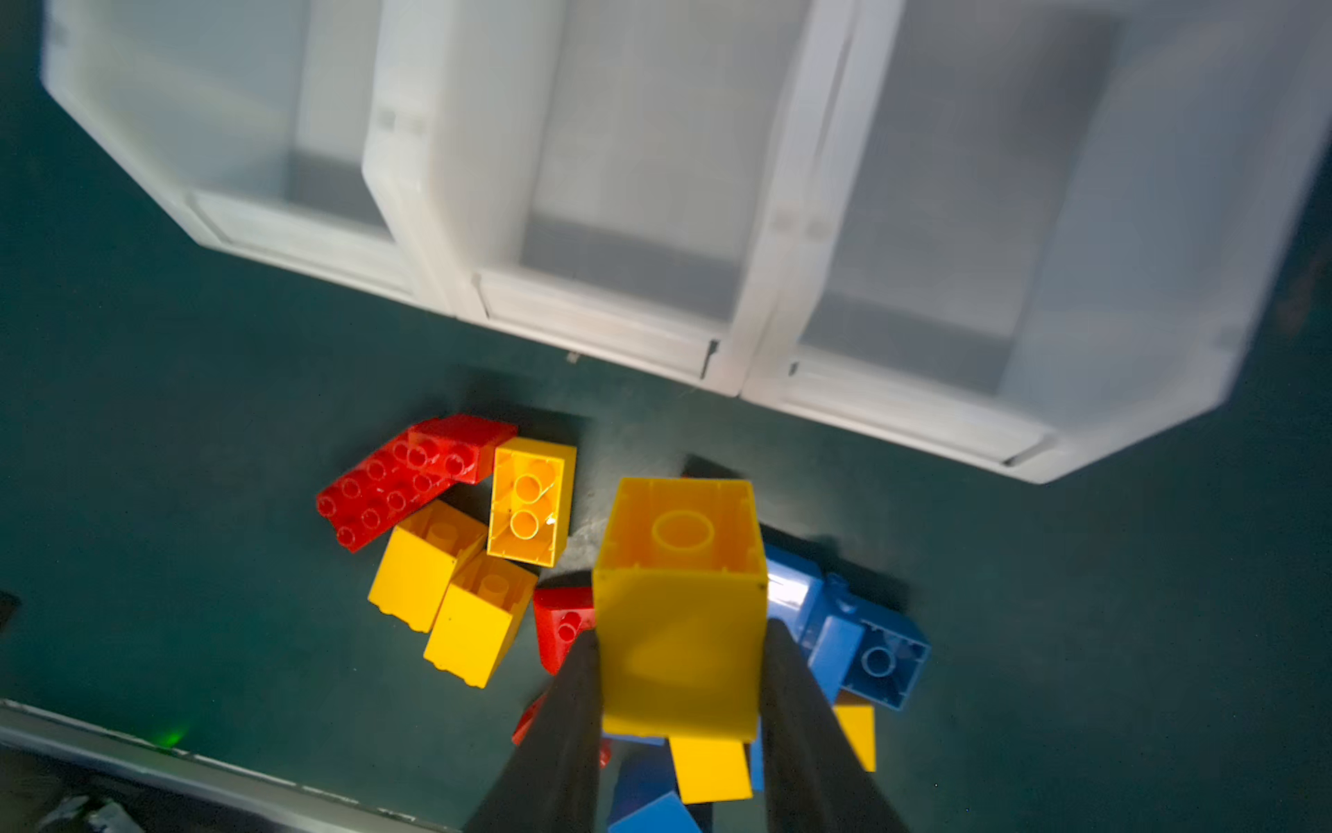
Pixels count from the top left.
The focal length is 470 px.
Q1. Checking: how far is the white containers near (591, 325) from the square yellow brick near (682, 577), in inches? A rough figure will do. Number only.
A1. 5

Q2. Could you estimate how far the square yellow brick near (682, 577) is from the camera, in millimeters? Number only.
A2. 82

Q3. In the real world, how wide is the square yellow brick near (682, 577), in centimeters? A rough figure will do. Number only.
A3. 3

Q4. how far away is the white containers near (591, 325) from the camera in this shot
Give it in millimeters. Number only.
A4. 181

